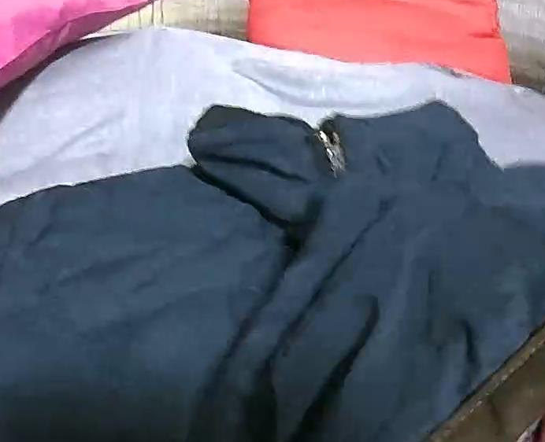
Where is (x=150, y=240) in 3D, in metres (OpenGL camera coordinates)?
(-0.059, -0.008, -0.230)

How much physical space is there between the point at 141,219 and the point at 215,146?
5.5cm

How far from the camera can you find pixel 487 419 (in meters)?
0.081

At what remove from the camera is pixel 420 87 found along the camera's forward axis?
0.509 m

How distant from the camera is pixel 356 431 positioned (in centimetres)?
9.2

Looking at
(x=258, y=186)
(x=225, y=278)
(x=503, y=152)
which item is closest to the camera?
(x=225, y=278)

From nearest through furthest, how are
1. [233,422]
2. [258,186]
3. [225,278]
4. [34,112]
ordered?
[233,422], [225,278], [258,186], [34,112]

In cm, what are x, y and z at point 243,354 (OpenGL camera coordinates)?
(-1.1, -4.8, -16.8)

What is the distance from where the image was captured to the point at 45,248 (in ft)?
0.735

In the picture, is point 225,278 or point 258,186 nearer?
point 225,278

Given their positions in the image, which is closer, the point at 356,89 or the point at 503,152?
the point at 503,152

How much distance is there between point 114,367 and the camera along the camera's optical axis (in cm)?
17.2

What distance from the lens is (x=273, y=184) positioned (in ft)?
0.789

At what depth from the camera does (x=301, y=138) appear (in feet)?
0.790

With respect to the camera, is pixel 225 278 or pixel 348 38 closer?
pixel 225 278

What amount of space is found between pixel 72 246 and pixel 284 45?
0.500m

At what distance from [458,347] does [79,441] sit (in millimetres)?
127

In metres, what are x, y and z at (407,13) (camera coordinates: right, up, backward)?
(0.185, 0.313, -0.643)

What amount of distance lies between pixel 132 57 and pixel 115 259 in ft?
1.025

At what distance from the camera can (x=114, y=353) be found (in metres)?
0.177

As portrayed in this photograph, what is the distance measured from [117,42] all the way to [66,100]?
0.102 metres

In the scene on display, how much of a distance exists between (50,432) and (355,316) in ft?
0.374

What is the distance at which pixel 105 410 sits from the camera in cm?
15.5
